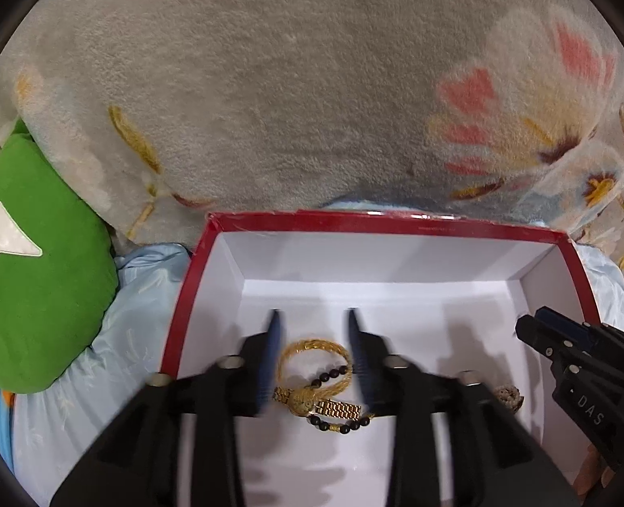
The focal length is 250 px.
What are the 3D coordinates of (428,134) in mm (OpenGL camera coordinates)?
(84, 85, -149)

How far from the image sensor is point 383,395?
7.1 cm

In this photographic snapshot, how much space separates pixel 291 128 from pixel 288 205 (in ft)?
0.272

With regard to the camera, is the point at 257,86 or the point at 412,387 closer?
the point at 412,387

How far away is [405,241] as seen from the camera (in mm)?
174

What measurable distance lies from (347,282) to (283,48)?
0.194 m

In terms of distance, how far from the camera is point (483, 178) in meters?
0.173

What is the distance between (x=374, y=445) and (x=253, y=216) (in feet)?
0.641

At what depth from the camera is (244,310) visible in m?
0.216

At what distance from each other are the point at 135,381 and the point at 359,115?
29.0 cm

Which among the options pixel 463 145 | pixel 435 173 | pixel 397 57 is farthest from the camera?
pixel 435 173

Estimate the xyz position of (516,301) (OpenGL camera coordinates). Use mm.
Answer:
(228, -54, -204)

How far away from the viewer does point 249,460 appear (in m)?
0.139

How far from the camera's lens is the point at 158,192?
0.636 ft

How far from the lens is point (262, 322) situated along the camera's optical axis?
0.210 m

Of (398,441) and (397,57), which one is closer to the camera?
(398,441)

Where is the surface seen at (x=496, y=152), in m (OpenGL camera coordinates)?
(0.148, 0.080, -0.146)

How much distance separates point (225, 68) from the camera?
110mm

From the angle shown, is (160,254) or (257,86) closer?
(257,86)

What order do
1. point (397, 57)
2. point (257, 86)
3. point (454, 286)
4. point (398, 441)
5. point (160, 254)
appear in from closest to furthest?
point (398, 441) → point (397, 57) → point (257, 86) → point (454, 286) → point (160, 254)

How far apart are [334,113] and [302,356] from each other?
7.25 inches

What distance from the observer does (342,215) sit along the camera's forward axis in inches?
6.33

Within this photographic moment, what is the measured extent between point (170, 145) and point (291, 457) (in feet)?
0.825
